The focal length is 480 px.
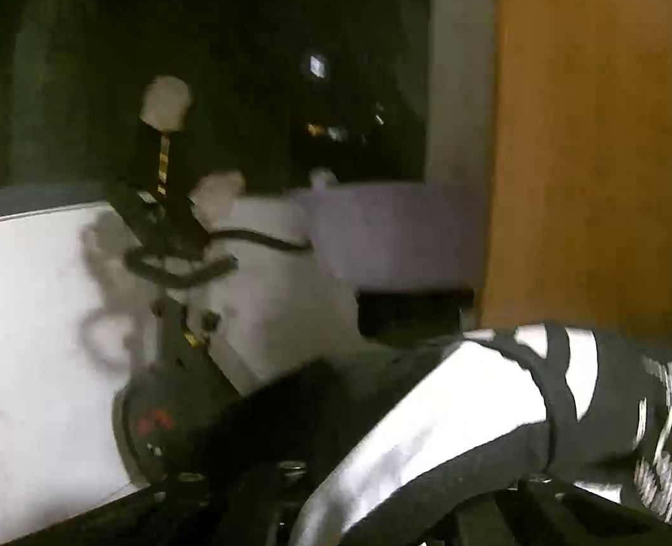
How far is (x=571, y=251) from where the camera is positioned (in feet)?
1.50

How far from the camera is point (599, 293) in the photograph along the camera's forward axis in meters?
0.45

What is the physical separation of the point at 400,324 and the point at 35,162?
3.686 ft

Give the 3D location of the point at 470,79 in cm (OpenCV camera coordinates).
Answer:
(28.3, -42.9, 95.1)

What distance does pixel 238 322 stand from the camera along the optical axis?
139.6cm

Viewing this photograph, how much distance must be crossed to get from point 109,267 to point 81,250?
10.4 cm

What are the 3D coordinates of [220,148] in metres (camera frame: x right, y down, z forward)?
(-0.363, -0.398, 1.440)

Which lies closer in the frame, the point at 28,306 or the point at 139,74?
the point at 28,306

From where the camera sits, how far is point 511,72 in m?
0.46

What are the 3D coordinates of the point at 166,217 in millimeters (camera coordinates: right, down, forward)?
(-418, -144, 1125)

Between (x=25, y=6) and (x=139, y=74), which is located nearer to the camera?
(x=25, y=6)

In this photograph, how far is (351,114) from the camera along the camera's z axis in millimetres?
1325

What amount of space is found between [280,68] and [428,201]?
2.946 ft

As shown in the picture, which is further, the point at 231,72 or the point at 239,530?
the point at 231,72

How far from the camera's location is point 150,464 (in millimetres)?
1187

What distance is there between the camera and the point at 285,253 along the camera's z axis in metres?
1.32

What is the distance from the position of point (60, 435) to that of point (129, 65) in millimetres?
1182

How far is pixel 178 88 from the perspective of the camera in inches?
55.42

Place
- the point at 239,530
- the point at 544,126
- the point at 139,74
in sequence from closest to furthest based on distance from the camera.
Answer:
the point at 239,530, the point at 544,126, the point at 139,74

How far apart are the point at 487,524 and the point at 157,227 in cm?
110.0

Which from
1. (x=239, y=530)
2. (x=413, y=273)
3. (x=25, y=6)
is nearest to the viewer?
(x=239, y=530)

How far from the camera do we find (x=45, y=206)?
1167 mm

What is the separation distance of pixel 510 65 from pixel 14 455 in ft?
4.67
